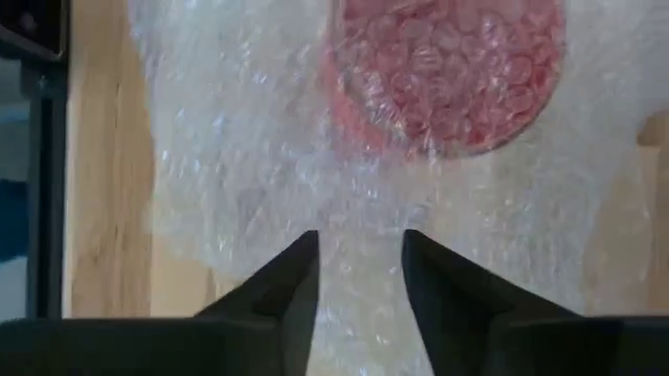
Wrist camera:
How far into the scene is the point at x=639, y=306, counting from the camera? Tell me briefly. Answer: It's about 24.3cm away.
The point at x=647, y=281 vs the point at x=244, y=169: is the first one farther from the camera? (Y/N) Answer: Y
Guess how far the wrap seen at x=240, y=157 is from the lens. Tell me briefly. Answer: Somewhere near 21.0cm.
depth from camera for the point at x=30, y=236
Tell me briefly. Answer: Approximately 19.6cm.
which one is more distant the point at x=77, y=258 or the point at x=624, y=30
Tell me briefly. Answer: My answer is the point at x=624, y=30.
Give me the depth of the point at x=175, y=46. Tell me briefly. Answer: It's roughly 20.4cm from the lens.
